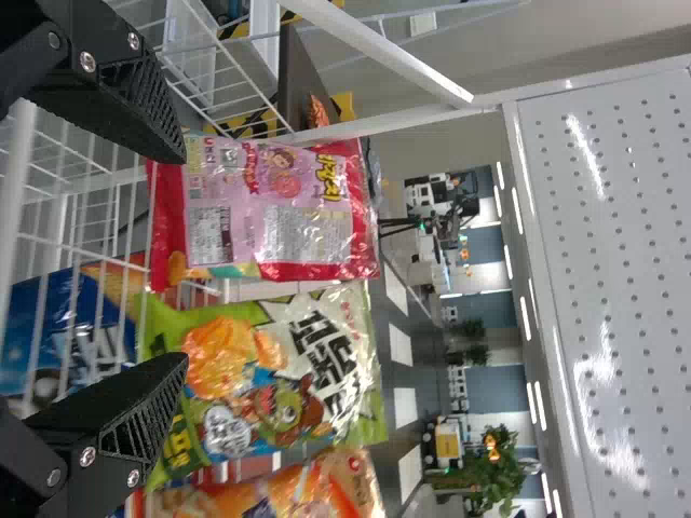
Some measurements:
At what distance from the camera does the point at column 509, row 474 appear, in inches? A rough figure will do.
I'd say 222 in.
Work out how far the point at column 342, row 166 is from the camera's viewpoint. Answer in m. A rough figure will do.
That's 0.49 m.
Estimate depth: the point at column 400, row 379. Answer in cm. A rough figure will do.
Its depth is about 543 cm.
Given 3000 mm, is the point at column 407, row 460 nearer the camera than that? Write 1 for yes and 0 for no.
0
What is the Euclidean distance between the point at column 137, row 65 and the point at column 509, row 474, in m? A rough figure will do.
approx 6.65 m
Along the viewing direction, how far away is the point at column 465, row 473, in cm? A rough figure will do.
Roughly 575 cm from the viewpoint.
